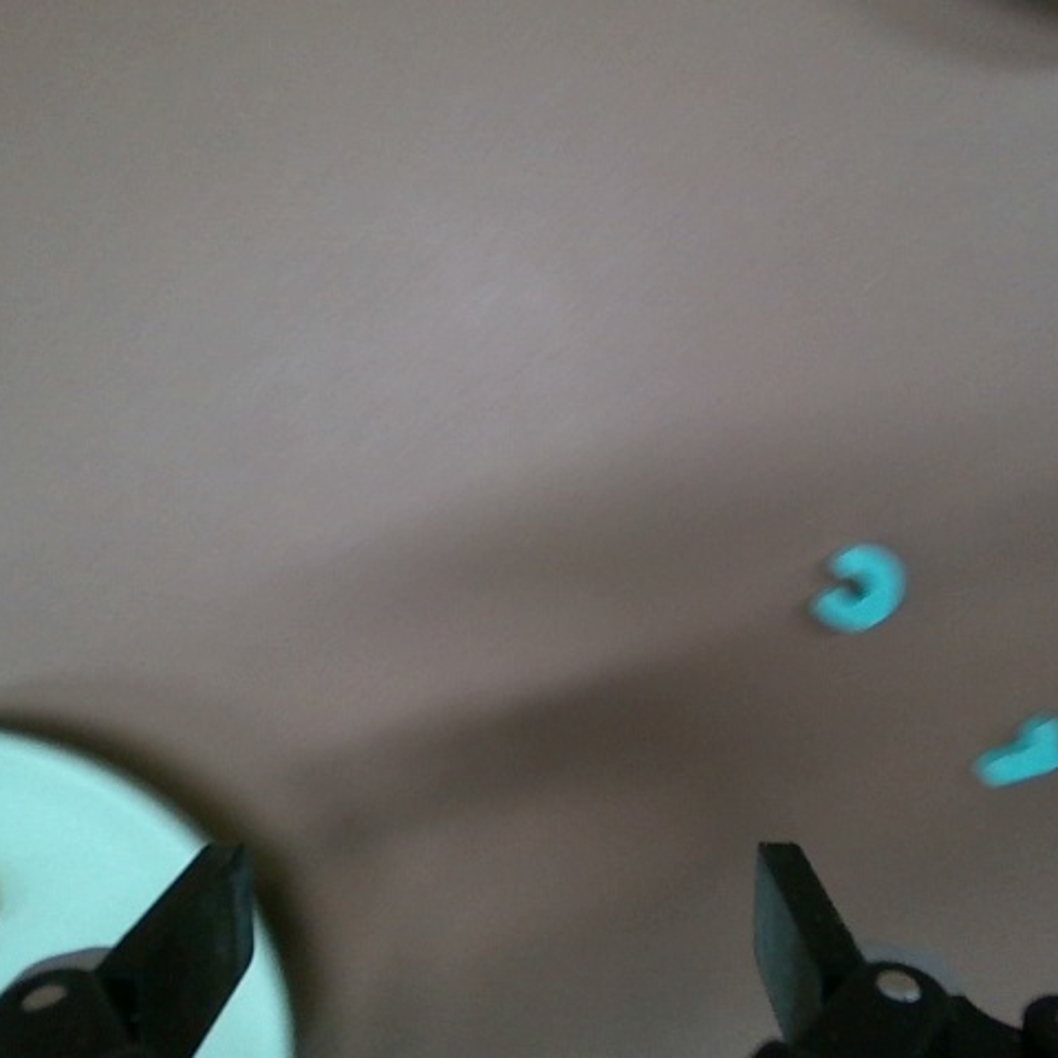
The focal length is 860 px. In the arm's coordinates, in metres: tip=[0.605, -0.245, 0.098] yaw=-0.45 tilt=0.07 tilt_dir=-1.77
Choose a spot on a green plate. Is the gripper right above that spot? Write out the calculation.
Green plate: at (76, 847)
Where the gripper would land: (521, 684)
Error right in the picture ≈ -0.140 m
Error up in the picture ≈ -0.046 m
Picture right, in the arm's axes = (cos(yaw), sin(yaw)) = (cos(-0.45), sin(-0.45)) = (0.900, -0.435)
Picture up, in the arm's axes = (-sin(yaw), cos(yaw)) = (0.435, 0.900)
Move = error right × picture right + error up × picture up = -0.140 × (0.900, -0.435) + (-0.046) × (0.435, 0.900) = (-0.146, 0.020) m
New position = tip + move = (0.605, -0.245) + (-0.146, 0.020) = (0.459, -0.225) m
Distance to move = √((-0.146)² + 0.020²) = 0.147 m
Lined up (within 0.02 m)? 0.147 ≥ 0.02, so no
